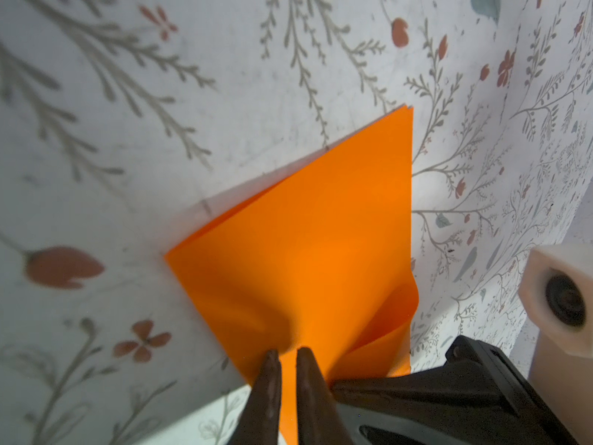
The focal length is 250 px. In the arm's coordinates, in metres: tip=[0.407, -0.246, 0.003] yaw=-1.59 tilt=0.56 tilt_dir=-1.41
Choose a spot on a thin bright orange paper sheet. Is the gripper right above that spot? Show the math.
Thin bright orange paper sheet: pixel (293, 272)
Spot straight below the gripper: (281, 352)
Error right in the image: about 0.004 m
Error up in the image: about 0.034 m
Image right, in the arm's axes = (cos(yaw), sin(yaw)) = (cos(-1.59), sin(-1.59)) = (-0.019, -1.000)
Image up, in the arm's axes = (-sin(yaw), cos(yaw)) = (1.000, -0.019)
Move = error right * image right + error up * image up = 0.004 * (-0.019, -1.000) + 0.034 * (1.000, -0.019) = (0.034, -0.005) m
Target = tip + move = (0.407, -0.246) + (0.034, -0.005) = (0.441, -0.251) m
Length of the move = sqrt(0.034^2 + (-0.005)^2) = 0.034 m
Lined up (within 0.02 m)? 0.034 >= 0.02, so no
